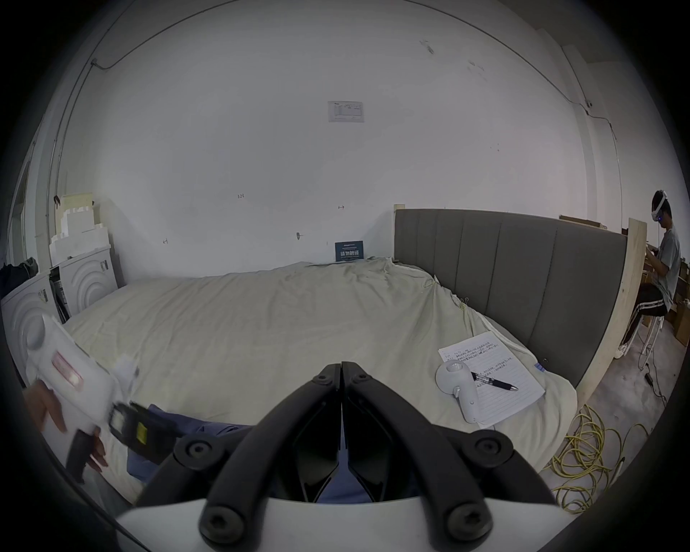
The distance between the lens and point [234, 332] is 0.51 meters.
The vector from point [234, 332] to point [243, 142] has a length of 1.12 meters.
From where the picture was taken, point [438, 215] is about 0.69 meters away.
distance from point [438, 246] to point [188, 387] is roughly 0.86 meters
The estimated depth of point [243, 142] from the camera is 0.97 meters.
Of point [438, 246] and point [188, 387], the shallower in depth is point [188, 387].
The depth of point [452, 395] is 0.30 meters.
